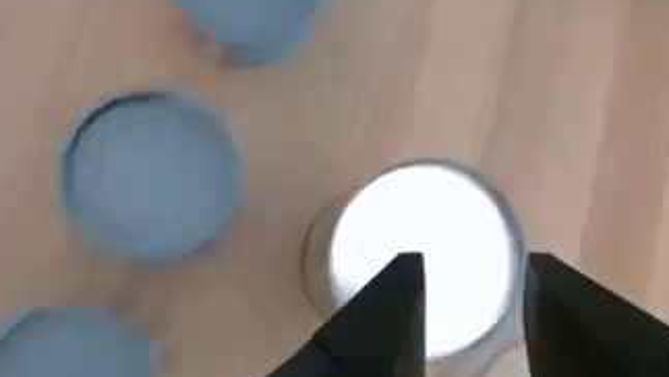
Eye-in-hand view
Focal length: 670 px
In the comparison between the surface at [195, 206] and the surface at [367, 175], the closer to the camera is the surface at [195, 206].
A string stretched from the surface at [156, 255] to the surface at [305, 127] would measure 10.0 centimeters.
The image puts the surface at [667, 168] at a depth of 39.0 centimeters.
The camera sees the surface at [305, 127] at a depth of 32.0 centimeters.
Between the surface at [125, 344] and the surface at [522, 77], the nearer to the camera turns out to be the surface at [125, 344].
Looking through the camera, the surface at [156, 255] is about 25.2 centimeters away.
